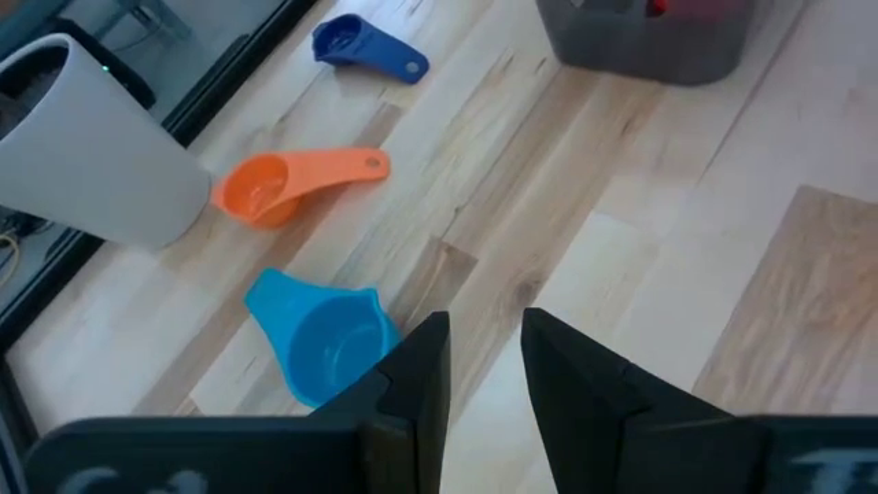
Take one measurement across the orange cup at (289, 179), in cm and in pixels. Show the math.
True span ≈ 11.4 cm
Edge pixels: (224, 210), (359, 148)
Span in pixels = √((359 - 224)² + (210 - 148)²) = 149 px
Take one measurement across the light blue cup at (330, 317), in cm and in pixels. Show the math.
True span ≈ 7.1 cm
Edge pixels: (273, 348), (376, 293)
Span in pixels = √((376 - 273)² + (348 - 293)²) = 117 px
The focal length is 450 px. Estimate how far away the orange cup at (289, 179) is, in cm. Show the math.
Distance = focal length × true span / span in pixels = 450 × 11.4 / 149 = 34.4 cm
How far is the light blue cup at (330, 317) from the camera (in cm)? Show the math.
Distance = focal length × true span / span in pixels = 450 × 7.1 / 117 = 27.3 cm
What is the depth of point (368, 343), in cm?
27.4
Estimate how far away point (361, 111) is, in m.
0.382
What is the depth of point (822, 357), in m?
0.192
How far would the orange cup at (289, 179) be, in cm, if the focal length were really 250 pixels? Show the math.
Distance = focal length × true span / span in pixels = 250 × 11.4 / 149 = 19.1 cm
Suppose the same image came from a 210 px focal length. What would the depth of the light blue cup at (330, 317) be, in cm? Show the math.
Distance = focal length × true span / span in pixels = 210 × 7.1 / 117 = 12.7 cm
